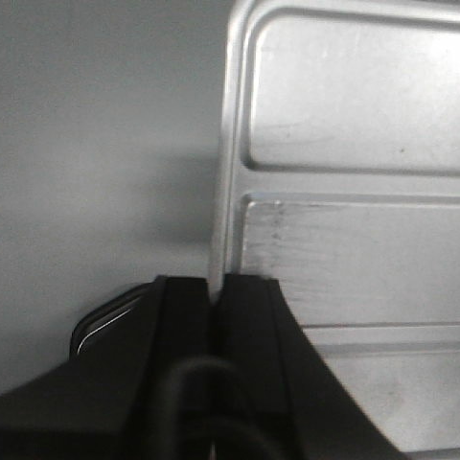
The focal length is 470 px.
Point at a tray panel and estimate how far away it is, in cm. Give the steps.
Pixel: (371, 144)
Edges: (385, 171), (392, 26)
Size in the image = sqrt((392 - 385)^2 + (171 - 26)^2) = 145 px
Physical size: about 4.0 cm
Depth = focal length * physical size / size in the image = 470 * 4.0 / 145 = 13.0 cm
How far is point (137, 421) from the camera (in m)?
0.068
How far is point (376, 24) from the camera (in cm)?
13.1
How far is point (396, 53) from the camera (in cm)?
13.3
